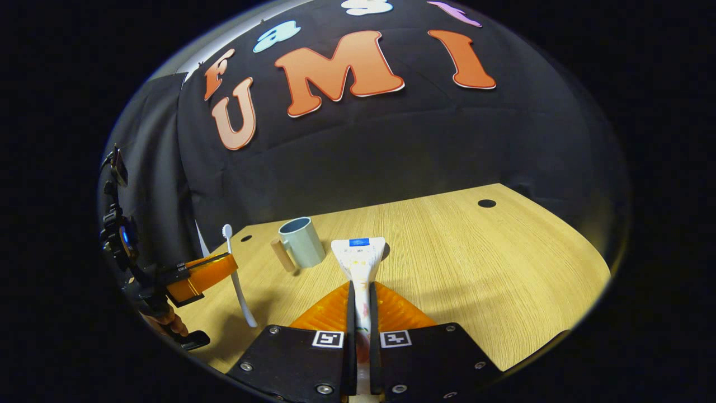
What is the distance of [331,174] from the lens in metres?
0.55

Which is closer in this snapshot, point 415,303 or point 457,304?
point 457,304

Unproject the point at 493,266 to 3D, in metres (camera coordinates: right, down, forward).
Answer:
(0.209, 0.106, 0.207)

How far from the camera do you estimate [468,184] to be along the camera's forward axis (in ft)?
1.61

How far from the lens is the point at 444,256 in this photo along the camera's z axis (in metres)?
0.27

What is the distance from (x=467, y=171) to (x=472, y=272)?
0.38m

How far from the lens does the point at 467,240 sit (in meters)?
0.29

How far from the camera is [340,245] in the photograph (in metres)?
0.16

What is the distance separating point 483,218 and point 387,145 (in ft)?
1.08

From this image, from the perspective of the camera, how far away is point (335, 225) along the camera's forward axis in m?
0.51

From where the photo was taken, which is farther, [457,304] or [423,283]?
[423,283]

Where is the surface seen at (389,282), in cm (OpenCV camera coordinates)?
(4.7, 13.3, 25.5)

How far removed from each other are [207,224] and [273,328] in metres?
0.92

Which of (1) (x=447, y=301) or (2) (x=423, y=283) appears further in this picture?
(2) (x=423, y=283)

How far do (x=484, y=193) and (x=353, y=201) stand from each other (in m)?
0.42

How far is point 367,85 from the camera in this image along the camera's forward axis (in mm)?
380

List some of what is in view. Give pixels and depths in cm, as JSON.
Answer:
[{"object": "toothpaste", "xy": [359, 260], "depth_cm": 14.4}]

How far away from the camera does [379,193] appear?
55.9 cm
